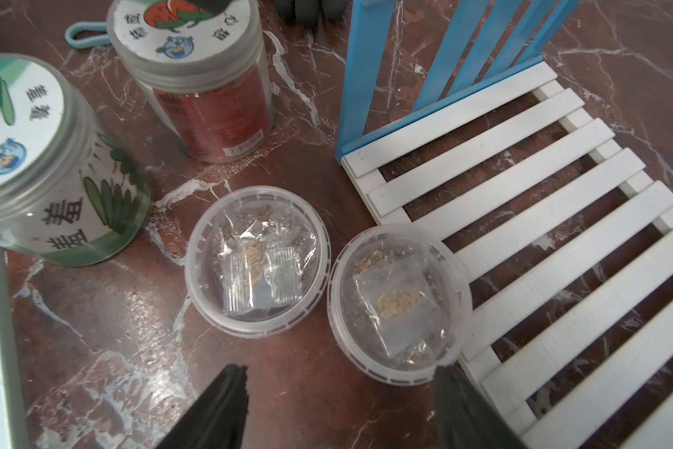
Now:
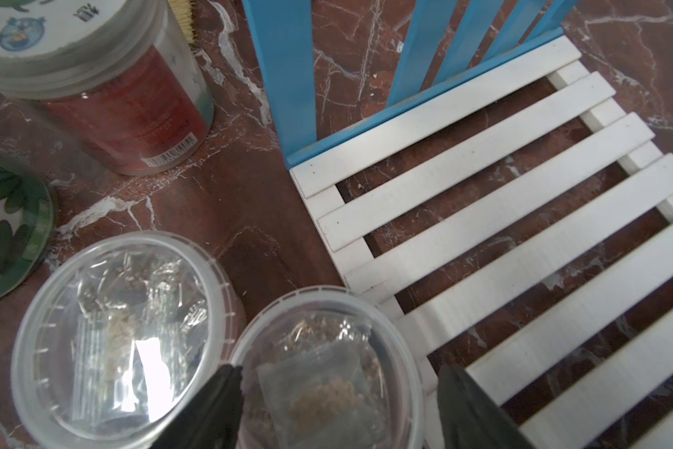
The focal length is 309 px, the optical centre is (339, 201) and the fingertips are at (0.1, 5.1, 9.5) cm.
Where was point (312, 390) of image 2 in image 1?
[391, 292]
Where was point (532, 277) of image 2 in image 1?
[528, 238]
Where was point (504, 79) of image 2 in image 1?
[499, 93]
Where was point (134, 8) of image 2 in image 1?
[252, 32]
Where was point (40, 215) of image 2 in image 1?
[143, 191]
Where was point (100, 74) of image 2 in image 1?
[225, 77]
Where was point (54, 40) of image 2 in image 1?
[202, 52]
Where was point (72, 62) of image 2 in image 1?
[212, 67]
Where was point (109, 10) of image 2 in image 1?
[236, 33]
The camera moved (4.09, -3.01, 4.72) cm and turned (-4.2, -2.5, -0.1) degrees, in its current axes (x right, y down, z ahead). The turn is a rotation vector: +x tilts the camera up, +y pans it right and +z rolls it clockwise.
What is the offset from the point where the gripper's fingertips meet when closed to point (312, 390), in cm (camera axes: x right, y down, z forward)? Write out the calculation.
Same point in image 1: (391, 292)
Lens distortion: small
Corrected for the turn = (391, 292) rotated by (4.2, 2.5, 0.1) degrees = (404, 269)
Parallax in y = 269 - 390 = -121 px
Pixels from centre = 269 - 201 = 68 px
Depth = (focal length · move down - pixels from centre · move ahead) / parallax = (309 · (-3.01) - 68 · 4.72) / (-121) = (-930.09 - 320.96) / (-121) = -1251.05 / (-121) = 10.3 cm
Right of the camera ≈ -0.9 cm
Down from the camera ≈ 5.9 cm
From the fingertips = (right, down, depth) - fingertips = (-0.9, 5.9, 10.3) - (0.1, 5.1, 9.5) = (-1.0, 0.8, 0.8) cm
Between the fingers? maybe
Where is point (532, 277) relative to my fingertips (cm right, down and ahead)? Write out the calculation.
Same point in image 1: (528, 238)
Lens distortion: small
Corrected for the turn = (528, 238) rotated by (4.2, 2.5, 0.1) degrees = (546, 216)
Parallax in y = 216 - 277 = -61 px
Pixels from centre = 216 - 201 = 15 px
Depth = (focal length · move down - pixels from centre · move ahead) / parallax = (309 · (-3.01) - 15 · 4.72) / (-61) = (-930.09 - 70.8) / (-61) = -1000.89 / (-61) = 16.4 cm
Right of the camera ≈ 10.3 cm
Down from the camera ≈ 3.7 cm
From the fingertips = (right, down, depth) - fingertips = (10.3, 3.7, 16.4) - (0.1, 5.1, 9.5) = (10.2, -1.4, 6.9) cm
Between the fingers? no
